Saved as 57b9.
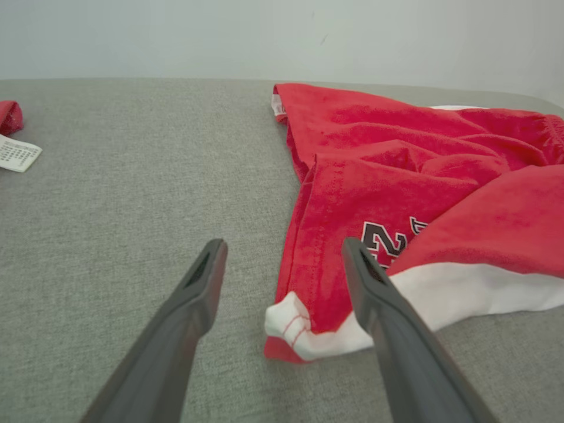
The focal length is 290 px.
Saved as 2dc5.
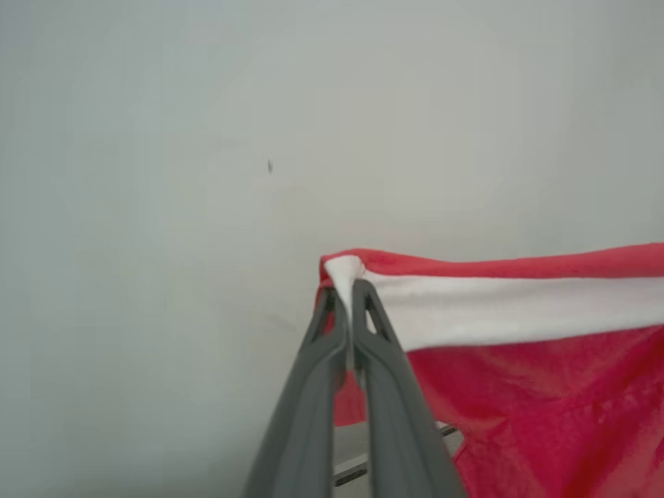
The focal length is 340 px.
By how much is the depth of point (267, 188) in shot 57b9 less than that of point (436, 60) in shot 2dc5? 5.7 inches
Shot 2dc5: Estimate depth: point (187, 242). around 10.6 inches
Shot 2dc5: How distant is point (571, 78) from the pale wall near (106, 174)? around 19.7 inches
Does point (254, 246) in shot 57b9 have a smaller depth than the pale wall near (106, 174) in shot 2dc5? yes
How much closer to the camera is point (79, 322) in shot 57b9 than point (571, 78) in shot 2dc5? 10.8 inches
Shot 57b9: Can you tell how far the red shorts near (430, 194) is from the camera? around 7.4 inches
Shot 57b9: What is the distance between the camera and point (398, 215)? around 7.2 inches
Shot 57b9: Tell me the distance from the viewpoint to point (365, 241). around 6.8 inches
